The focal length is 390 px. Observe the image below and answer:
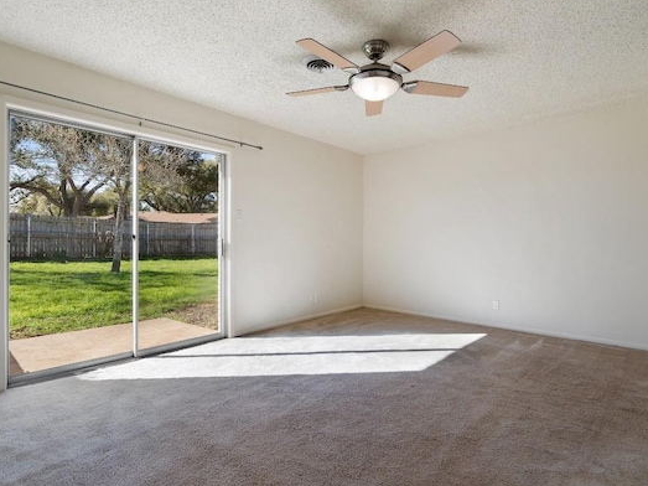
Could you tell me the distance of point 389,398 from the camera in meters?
2.81

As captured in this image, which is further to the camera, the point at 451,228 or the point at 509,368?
the point at 451,228

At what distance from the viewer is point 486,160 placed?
503 cm

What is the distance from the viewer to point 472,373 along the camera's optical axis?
3291mm

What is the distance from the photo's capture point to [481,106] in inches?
160

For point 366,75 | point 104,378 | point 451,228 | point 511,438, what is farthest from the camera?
point 451,228

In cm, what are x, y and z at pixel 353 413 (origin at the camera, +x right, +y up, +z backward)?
(20, -113, -259)

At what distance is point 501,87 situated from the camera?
3.58 m

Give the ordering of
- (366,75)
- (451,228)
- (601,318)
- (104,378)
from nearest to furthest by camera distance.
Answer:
(366,75) < (104,378) < (601,318) < (451,228)

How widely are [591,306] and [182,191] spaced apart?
4686 millimetres

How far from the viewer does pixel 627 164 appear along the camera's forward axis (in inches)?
158

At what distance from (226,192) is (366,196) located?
2.62 metres

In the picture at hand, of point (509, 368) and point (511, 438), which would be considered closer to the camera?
point (511, 438)

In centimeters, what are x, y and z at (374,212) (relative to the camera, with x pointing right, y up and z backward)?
(83, 50, -631)

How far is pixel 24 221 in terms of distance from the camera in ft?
10.4

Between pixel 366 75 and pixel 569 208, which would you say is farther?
pixel 569 208

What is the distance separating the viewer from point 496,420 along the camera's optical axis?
8.06ft

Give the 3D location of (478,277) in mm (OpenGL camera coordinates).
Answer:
(2066, -451, -5130)

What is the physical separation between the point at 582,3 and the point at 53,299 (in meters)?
4.44

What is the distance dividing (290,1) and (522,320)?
14.2 feet

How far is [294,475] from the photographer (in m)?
1.93

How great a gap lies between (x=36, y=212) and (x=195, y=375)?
73.4 inches

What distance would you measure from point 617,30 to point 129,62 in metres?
3.66
